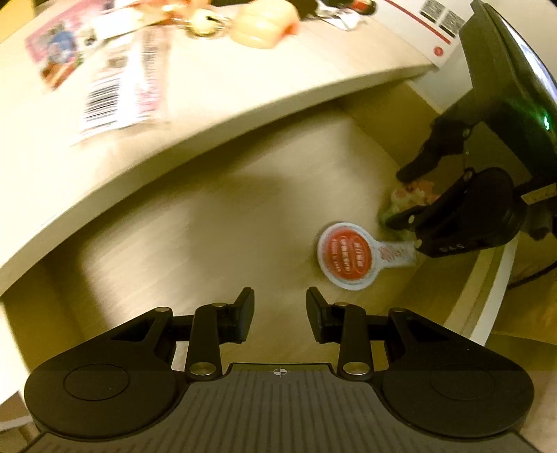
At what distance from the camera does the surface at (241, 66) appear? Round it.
0.13 m, roughly.
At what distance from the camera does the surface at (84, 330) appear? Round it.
0.16 m, roughly.
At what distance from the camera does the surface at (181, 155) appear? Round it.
0.12 m, roughly.
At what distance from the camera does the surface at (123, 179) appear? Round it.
0.10 m, roughly.
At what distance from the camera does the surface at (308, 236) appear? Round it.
0.25 m, roughly.
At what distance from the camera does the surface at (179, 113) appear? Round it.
0.11 m, roughly.
